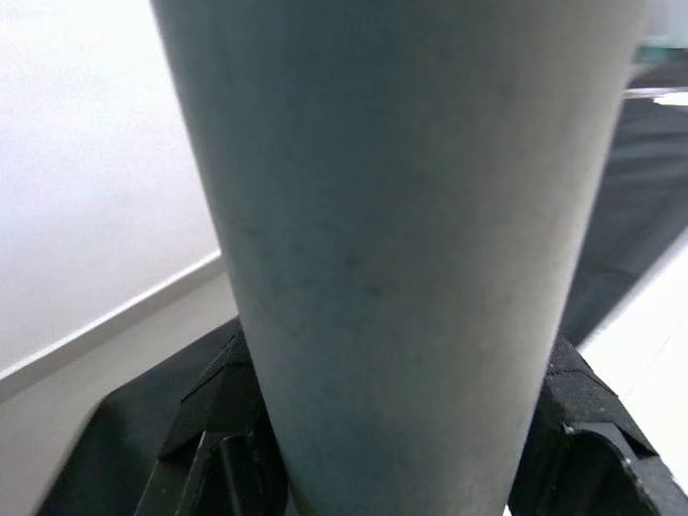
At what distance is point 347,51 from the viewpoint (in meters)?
0.034

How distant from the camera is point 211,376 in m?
0.070

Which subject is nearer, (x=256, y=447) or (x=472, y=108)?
(x=472, y=108)

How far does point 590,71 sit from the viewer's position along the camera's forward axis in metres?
0.037

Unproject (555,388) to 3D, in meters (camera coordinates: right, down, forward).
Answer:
(0.030, 0.020, 0.064)

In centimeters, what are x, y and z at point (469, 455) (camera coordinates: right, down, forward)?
(1.5, 2.5, 5.4)

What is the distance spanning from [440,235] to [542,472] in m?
0.044

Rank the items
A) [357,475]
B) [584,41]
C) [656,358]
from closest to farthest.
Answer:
[584,41], [357,475], [656,358]

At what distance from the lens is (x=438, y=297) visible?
0.045m

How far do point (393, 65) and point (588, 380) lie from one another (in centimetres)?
5.7

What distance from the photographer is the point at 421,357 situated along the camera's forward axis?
0.049 metres

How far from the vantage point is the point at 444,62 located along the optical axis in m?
0.034

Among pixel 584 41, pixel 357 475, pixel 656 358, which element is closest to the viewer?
pixel 584 41

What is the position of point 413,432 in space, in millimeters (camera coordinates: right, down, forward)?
(8, 21, 52)

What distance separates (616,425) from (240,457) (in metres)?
0.051

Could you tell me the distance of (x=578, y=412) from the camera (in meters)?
0.060

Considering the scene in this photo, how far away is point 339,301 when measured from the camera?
0.047m

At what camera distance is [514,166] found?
39mm

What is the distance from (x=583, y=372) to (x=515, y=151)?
4.5 cm

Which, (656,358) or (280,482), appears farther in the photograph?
(656,358)

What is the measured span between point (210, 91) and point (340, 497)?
0.053 metres

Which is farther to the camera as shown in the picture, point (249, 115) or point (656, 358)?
point (656, 358)

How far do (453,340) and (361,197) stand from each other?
2.0cm
